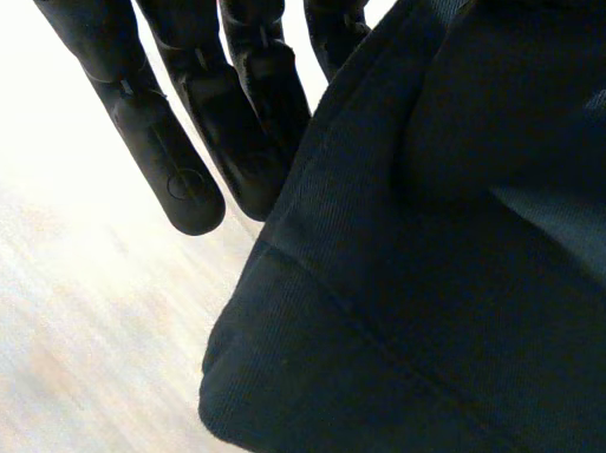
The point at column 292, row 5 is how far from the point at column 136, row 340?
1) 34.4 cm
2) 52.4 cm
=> 2) 52.4 cm
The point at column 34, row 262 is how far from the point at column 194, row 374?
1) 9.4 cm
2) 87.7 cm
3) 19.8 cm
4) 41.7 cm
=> 3) 19.8 cm
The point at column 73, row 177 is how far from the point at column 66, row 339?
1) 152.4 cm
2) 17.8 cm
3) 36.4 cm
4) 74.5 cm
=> 2) 17.8 cm
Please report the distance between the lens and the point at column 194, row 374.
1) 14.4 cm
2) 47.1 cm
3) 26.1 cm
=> 2) 47.1 cm
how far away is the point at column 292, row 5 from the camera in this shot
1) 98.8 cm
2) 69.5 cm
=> 2) 69.5 cm
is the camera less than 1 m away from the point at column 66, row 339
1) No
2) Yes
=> 2) Yes
